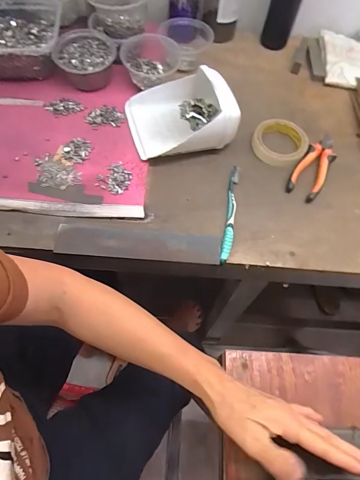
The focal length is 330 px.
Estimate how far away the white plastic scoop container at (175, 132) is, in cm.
57.0
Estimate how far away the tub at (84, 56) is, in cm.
64.6
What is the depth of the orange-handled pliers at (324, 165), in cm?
57.9
